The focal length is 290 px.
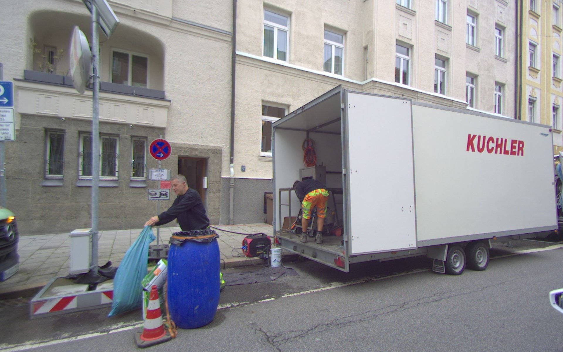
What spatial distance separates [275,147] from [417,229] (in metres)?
3.24

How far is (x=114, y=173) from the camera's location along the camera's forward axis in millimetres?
8714

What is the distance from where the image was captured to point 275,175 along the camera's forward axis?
20.7 ft

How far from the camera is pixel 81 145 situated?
8471 millimetres

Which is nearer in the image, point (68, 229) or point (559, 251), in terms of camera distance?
point (559, 251)

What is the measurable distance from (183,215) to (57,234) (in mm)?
5734

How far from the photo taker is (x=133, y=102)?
869 centimetres

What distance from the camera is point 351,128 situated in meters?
4.10

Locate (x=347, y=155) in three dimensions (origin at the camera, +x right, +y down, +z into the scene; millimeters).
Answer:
(901, -306, 4079)

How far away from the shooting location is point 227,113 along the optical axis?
10.2 m

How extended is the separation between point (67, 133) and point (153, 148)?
4174mm

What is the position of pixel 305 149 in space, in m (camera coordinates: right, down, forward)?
(0.51, -0.64, 6.62)

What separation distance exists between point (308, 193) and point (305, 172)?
5.39 ft

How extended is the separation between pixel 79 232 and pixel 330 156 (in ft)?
23.1

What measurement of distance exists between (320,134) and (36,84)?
755cm

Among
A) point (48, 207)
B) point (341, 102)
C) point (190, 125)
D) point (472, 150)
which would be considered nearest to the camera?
point (341, 102)

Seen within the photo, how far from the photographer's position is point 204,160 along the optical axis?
10.4m

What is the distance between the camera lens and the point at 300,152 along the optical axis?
6.68 meters

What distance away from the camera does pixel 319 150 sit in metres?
6.95

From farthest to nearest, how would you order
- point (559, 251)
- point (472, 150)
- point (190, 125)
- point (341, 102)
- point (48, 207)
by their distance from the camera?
1. point (190, 125)
2. point (48, 207)
3. point (559, 251)
4. point (472, 150)
5. point (341, 102)

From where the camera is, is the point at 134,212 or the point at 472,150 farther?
the point at 134,212

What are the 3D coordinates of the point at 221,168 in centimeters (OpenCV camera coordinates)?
(-218, -32, 1011)

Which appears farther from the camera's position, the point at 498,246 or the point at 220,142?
the point at 220,142
